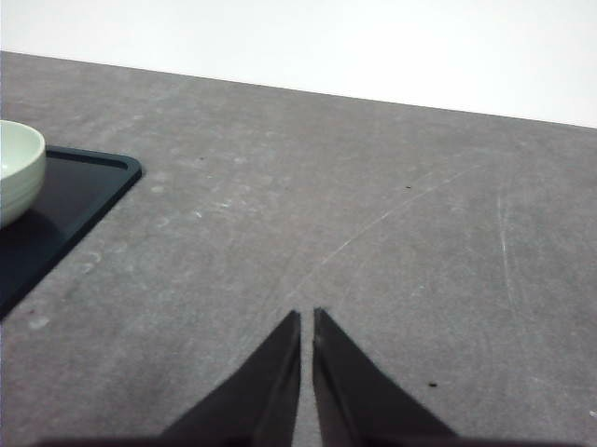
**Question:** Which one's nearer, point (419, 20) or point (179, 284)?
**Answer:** Point (179, 284).

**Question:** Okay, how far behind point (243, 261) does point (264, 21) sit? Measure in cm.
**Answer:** 32.8 cm.

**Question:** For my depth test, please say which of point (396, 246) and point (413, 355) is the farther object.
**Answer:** Point (396, 246).

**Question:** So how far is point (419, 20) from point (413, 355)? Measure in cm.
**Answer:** 53.7 cm.

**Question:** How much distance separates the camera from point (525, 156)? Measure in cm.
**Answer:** 55.9 cm.

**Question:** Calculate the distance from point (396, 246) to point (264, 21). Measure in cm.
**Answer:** 46.3 cm.

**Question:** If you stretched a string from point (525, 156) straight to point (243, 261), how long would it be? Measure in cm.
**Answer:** 42.6 cm.

